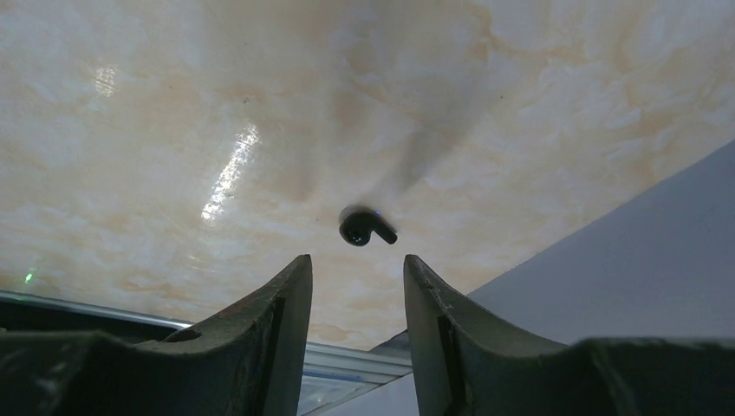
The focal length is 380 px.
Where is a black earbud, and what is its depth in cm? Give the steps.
Location: (363, 221)
Endpoints: (340, 226), (391, 226)
Size in the image = 391 - 340 = 51 px
Physical size ~ 2.5 cm
Distance = focal length * physical size / size in the image = 380 * 2.5 / 51 = 18.6 cm
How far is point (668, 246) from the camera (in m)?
0.210
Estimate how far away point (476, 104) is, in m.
0.134
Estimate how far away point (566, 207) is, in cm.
18.4
